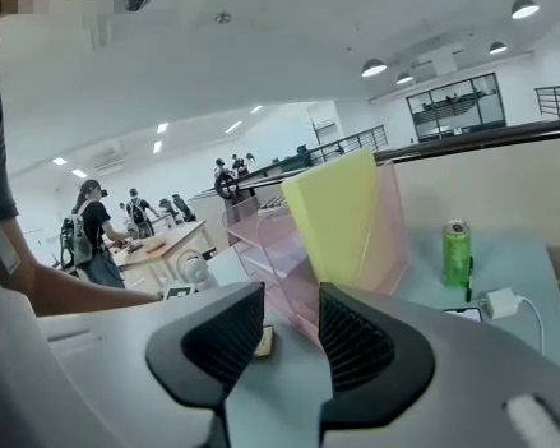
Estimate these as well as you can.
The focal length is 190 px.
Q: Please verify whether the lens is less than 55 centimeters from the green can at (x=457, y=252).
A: yes
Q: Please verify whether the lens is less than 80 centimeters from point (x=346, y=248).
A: yes
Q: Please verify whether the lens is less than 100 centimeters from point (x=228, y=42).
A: no
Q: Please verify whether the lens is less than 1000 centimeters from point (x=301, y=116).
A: yes
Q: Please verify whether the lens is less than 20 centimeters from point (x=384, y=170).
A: no
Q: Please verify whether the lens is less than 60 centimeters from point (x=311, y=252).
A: yes
